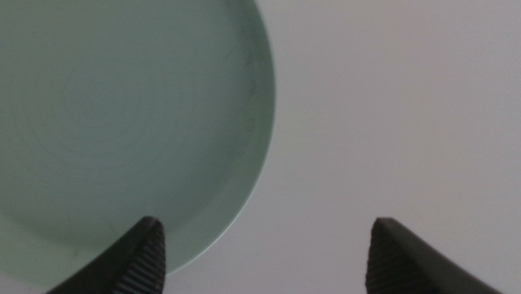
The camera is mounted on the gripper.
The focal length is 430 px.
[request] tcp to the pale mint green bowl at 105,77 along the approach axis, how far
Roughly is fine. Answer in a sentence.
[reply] The remaining forward travel before the fingers are even with the pale mint green bowl at 105,77 is 12 cm.
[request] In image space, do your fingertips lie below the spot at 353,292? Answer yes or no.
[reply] No.
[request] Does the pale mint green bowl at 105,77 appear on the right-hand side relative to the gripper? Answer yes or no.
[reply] no
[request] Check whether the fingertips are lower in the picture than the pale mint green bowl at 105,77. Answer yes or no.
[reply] Yes.
